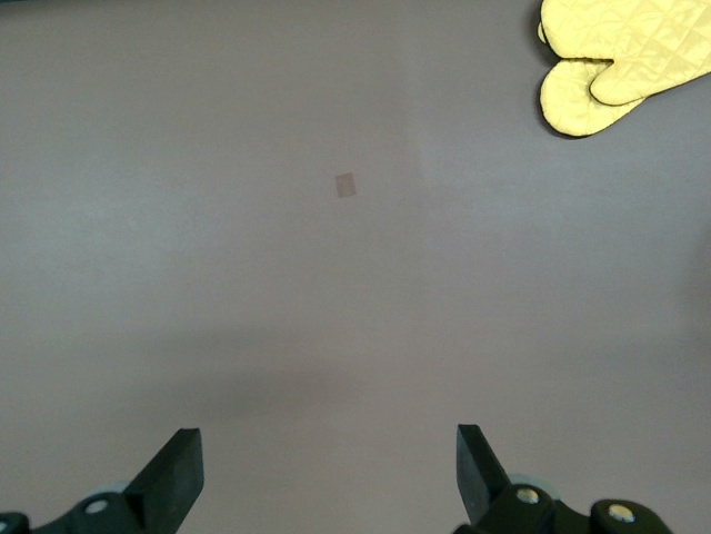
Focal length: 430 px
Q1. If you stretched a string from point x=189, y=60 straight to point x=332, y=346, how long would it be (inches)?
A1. About 16.7 in

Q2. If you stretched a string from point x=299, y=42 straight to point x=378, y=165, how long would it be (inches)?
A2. About 7.5 in

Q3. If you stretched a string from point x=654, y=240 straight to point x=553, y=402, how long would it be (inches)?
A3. About 9.7 in

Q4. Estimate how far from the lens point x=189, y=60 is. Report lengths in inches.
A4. About 22.2 in

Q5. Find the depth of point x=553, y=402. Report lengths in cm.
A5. About 57.0 cm

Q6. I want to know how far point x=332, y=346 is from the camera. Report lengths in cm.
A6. About 57.7 cm

